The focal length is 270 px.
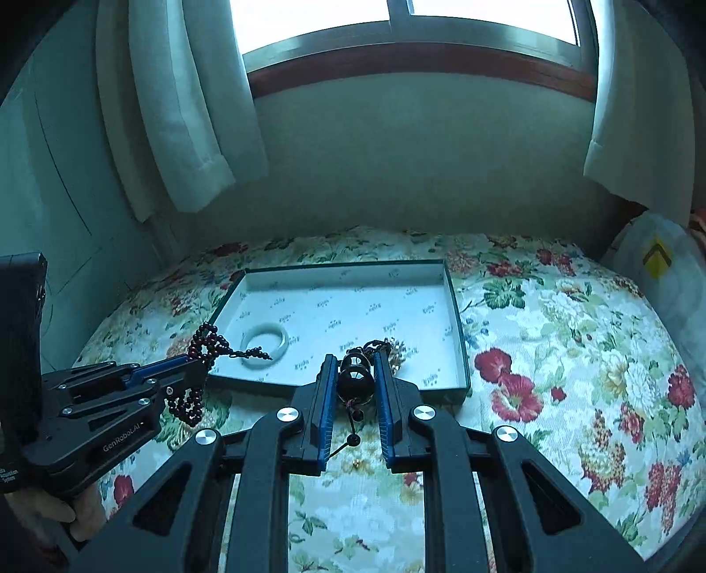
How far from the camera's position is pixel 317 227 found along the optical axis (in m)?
0.63

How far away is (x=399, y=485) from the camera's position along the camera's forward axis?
0.635ft

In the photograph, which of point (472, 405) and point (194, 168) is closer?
point (472, 405)

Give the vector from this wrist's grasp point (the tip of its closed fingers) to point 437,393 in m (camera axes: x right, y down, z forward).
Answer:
(0.074, 0.055, 0.102)

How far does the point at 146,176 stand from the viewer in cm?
49.3

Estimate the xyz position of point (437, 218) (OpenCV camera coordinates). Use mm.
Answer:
(184, -174, 578)

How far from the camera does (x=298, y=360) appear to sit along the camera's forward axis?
319mm

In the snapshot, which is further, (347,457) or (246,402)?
(246,402)

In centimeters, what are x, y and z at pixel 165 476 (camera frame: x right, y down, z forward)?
(-5.0, 4.8, 4.5)

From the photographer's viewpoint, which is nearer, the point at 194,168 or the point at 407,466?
the point at 407,466

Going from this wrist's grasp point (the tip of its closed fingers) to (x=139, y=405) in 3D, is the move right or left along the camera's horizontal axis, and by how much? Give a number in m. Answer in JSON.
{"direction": "left", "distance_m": 0.109}

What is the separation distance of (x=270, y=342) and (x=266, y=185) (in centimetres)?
41.2

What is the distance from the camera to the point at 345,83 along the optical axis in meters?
0.43

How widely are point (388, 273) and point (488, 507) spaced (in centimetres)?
36.5

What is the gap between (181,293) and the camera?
1.587 feet

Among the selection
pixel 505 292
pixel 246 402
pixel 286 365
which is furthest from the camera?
pixel 505 292

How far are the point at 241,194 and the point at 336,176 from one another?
247mm

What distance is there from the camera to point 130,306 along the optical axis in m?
0.48

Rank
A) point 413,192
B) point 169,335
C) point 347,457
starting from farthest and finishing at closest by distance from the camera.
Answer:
point 413,192 → point 169,335 → point 347,457

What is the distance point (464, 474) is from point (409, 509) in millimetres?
186

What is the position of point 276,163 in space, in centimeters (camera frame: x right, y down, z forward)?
(-18.3, -30.2, 54.9)

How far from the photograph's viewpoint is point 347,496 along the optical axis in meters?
0.19

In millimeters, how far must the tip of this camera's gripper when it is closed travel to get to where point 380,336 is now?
206

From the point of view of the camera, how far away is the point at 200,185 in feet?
1.37

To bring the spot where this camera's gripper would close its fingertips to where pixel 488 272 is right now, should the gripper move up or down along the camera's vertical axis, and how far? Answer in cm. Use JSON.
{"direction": "up", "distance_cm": 7.5}

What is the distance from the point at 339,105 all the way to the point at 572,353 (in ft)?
1.95

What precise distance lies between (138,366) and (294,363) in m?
0.20
